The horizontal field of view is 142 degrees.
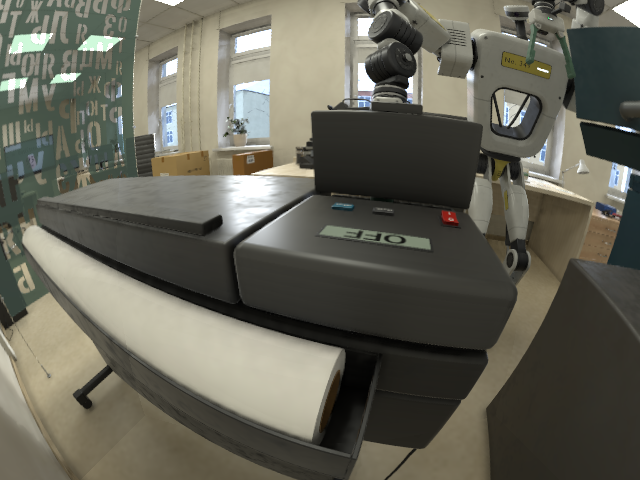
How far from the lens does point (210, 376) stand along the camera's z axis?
155mm

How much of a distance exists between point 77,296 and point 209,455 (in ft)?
2.522

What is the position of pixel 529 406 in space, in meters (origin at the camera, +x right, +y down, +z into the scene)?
(0.617, 0.490, 0.470)

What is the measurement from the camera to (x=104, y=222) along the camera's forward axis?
0.287 m

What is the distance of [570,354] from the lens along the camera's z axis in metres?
0.378

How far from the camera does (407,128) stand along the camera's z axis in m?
0.307

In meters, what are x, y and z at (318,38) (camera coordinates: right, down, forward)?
(-0.016, -2.155, 2.189)

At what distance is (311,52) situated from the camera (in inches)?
89.64

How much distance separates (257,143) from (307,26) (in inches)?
63.42

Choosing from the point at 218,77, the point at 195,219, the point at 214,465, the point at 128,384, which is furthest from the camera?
the point at 218,77

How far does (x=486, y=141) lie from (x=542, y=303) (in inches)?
52.26

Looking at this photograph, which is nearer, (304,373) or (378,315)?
(304,373)

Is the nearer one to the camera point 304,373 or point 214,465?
point 304,373

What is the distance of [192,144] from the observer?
3177 millimetres

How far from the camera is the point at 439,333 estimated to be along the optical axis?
0.180 meters

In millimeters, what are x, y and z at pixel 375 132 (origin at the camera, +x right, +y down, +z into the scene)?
(75, -145, 325)

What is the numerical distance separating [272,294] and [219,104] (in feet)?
11.342

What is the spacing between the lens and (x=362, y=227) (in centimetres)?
25.7

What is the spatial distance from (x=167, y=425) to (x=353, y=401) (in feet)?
3.092

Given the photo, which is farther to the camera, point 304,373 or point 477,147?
point 477,147

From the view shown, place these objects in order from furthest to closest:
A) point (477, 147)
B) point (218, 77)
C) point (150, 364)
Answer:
1. point (218, 77)
2. point (477, 147)
3. point (150, 364)

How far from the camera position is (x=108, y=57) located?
2.632 meters

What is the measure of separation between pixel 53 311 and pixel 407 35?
7.742ft
